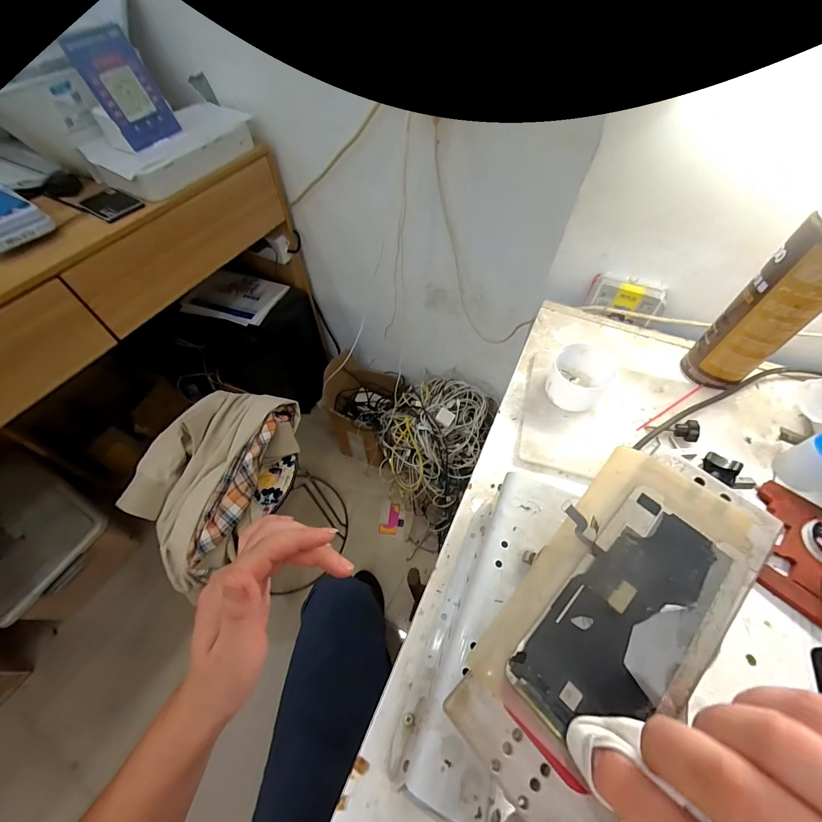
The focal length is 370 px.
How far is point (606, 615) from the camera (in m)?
0.187
